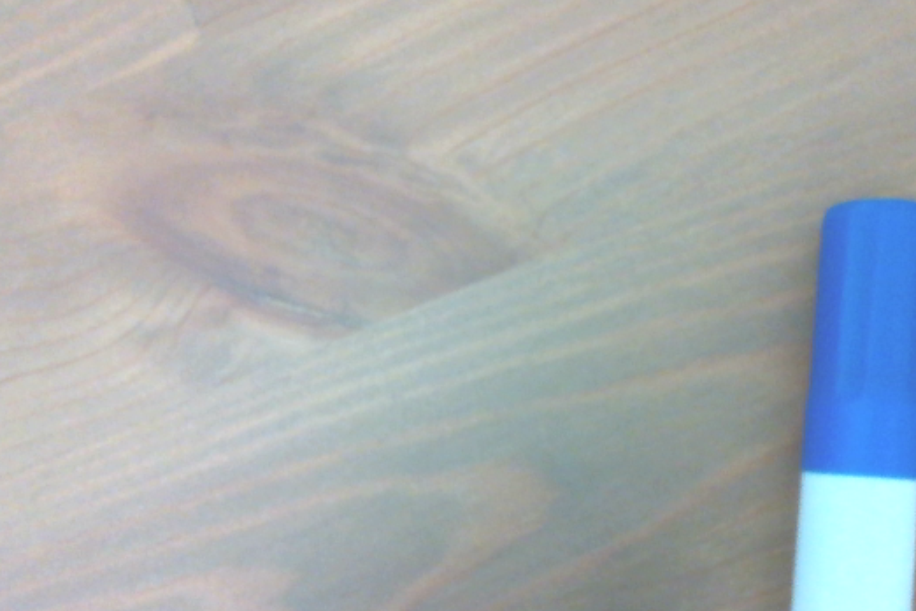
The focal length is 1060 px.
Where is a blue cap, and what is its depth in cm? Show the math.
Position in the image: (865, 406)
Edge pixels: (861, 475), (879, 200)
Span in the image = sqrt((879 - 861)**2 + (475 - 200)**2) = 276 px
Actual span ~ 3.5 cm
Depth = focal length * actual span / span in the image = 1060 * 3.5 / 276 = 13.4 cm
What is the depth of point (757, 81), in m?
0.150
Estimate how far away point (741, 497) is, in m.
0.148
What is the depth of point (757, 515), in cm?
14.7
